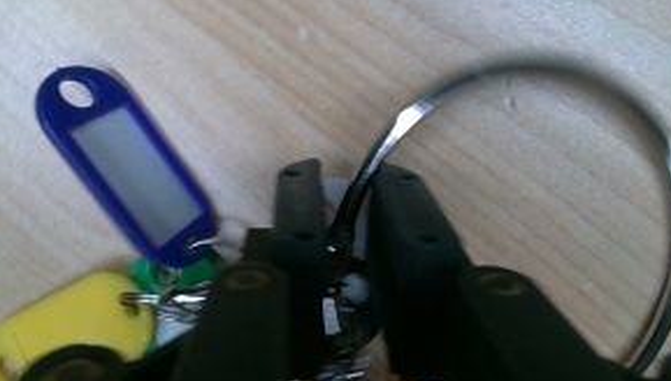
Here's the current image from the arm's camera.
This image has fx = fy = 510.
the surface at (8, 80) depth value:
4.2in
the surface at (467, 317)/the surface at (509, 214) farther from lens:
the surface at (509, 214)
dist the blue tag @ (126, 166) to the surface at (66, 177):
0.8in
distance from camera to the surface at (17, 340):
4.5in
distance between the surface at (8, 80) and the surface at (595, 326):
5.8in
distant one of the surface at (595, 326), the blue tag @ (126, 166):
the surface at (595, 326)
